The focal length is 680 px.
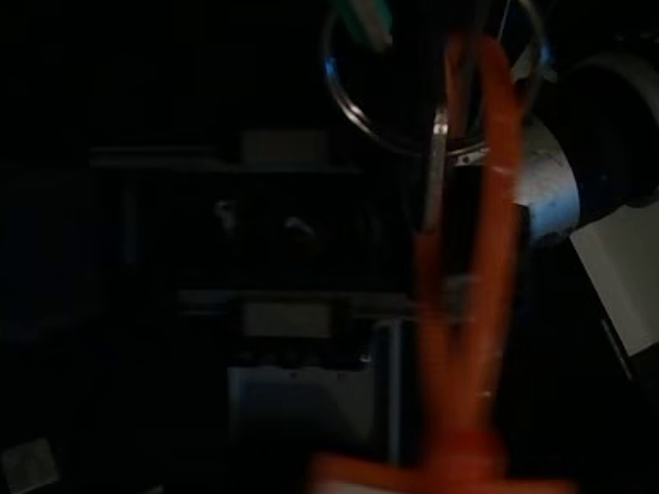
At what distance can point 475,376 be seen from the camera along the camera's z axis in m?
0.155

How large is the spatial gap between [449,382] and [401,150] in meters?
0.055

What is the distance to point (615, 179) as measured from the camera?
278 millimetres

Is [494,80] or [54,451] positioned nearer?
[494,80]

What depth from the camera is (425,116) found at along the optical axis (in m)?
0.156

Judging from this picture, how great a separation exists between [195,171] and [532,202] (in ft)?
0.464

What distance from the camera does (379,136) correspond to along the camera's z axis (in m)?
0.161

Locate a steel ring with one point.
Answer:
(427,57)

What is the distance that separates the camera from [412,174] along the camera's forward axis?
16.3 cm

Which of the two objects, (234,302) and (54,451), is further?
(54,451)

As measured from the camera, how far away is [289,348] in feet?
0.549

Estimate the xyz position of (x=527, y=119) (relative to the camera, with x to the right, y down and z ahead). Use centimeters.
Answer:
(8.1, -5.2, 27.9)

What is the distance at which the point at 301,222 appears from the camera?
0.570ft

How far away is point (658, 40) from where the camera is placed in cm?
30.6

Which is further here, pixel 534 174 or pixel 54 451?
pixel 54 451

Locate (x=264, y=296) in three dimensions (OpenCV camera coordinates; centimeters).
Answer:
(-1.6, 1.2, 16.7)
